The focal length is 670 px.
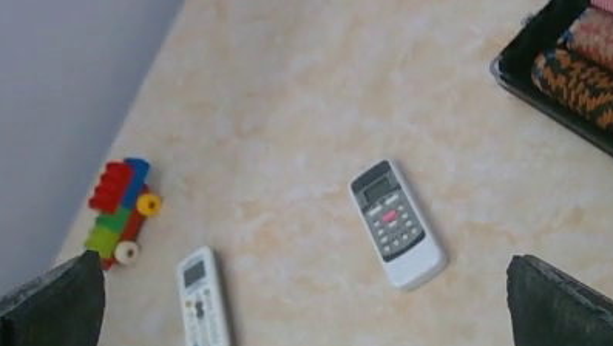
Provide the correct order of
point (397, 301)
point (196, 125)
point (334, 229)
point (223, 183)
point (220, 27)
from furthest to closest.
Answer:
point (220, 27)
point (196, 125)
point (223, 183)
point (334, 229)
point (397, 301)

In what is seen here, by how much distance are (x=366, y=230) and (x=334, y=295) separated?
0.227 ft

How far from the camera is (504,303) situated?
1.729 feet

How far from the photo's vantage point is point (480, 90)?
2.101ft

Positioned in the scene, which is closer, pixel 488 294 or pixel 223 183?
pixel 488 294

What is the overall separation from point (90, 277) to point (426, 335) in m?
0.450

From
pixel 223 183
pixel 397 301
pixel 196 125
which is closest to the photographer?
pixel 397 301

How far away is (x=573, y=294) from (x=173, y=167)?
78.3 cm

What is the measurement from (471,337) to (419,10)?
14.92 inches

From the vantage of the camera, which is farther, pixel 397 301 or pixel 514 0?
pixel 514 0

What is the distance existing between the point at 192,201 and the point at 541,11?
448mm

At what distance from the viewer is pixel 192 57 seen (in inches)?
37.96

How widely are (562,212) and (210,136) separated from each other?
1.517 ft

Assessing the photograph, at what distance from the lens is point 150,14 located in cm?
108.1

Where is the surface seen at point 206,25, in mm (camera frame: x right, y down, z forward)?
(-147, -216, 985)

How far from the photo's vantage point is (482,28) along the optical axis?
26.61 inches

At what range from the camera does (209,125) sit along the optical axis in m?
0.865

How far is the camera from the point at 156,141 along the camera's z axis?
36.05 inches

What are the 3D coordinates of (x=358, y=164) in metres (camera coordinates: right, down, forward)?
(0.054, -0.009, 0.685)

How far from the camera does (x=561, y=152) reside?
56.1cm

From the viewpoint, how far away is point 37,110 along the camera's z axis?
3.114 ft

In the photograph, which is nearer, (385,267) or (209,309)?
(385,267)

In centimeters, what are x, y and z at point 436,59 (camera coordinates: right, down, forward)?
(13.5, -11.8, 69.3)
